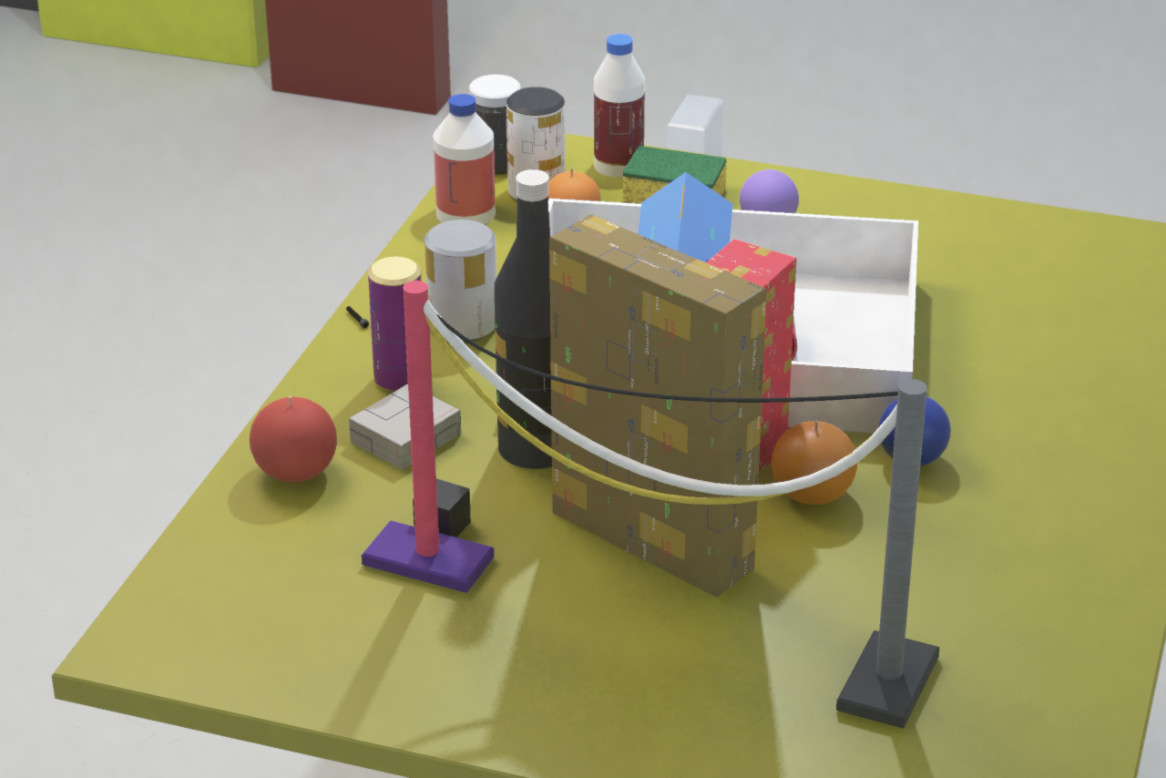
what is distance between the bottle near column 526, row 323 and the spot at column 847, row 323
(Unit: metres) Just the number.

0.45

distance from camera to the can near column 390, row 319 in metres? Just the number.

2.50

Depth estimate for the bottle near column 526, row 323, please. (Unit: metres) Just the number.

2.35

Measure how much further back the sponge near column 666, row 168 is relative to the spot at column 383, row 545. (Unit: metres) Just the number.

0.56

